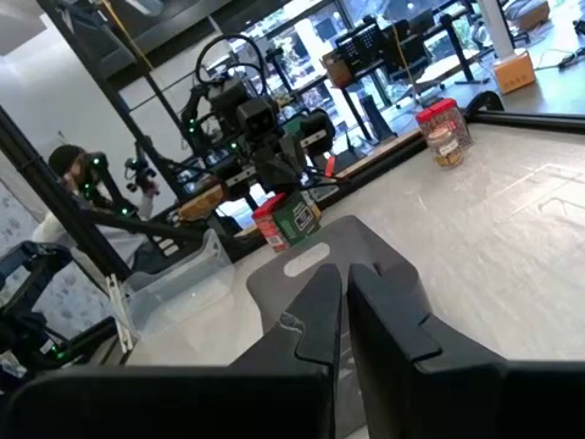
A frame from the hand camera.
Given point 310,82 and point 120,331, the farther one from the lens is point 310,82.
Measured point to point, point 414,93 and point 120,331 are 10.3 feet apart.
Point 363,321 and point 414,93 differ in depth, and the closer of them is point 363,321.
